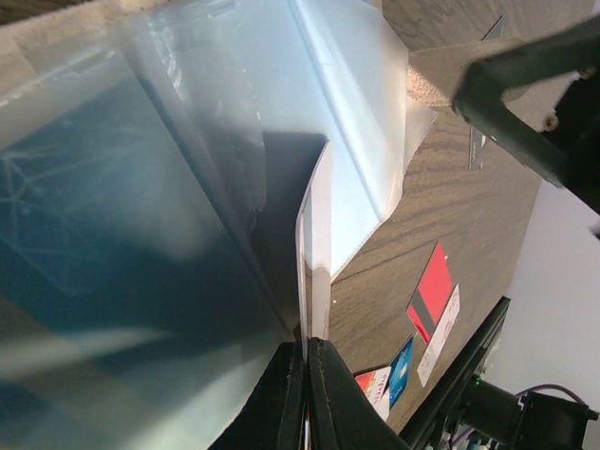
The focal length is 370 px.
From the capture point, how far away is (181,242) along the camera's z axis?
0.280 feet

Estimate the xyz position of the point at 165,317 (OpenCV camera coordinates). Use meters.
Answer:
(-0.032, 0.022, 0.089)

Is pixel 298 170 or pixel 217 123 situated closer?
pixel 217 123

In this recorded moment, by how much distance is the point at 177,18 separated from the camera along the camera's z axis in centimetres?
7.2

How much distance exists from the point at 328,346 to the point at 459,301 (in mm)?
308

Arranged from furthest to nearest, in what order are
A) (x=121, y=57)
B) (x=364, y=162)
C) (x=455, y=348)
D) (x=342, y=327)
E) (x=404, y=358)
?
(x=455, y=348), (x=404, y=358), (x=342, y=327), (x=364, y=162), (x=121, y=57)

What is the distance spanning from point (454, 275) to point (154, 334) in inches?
10.88

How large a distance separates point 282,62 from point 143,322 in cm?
6.9

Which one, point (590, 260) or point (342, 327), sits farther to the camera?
point (590, 260)

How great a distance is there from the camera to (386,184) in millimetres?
149

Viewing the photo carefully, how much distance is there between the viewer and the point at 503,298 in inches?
28.53

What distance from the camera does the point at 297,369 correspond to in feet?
0.247

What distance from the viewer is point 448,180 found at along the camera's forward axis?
0.232 meters

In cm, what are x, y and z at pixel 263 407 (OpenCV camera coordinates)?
(-0.6, 3.0, 6.0)

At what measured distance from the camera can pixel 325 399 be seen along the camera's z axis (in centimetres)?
6.3

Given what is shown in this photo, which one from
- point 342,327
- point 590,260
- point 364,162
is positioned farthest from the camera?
point 590,260

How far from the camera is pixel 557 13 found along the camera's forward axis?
363 mm

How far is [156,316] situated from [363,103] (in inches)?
3.52

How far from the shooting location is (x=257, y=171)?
93 mm

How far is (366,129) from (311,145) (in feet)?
0.098

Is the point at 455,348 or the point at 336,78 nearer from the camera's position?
the point at 336,78

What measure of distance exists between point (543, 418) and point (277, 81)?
51.7 cm

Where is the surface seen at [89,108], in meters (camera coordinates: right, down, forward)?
(-0.037, -0.020, 0.065)
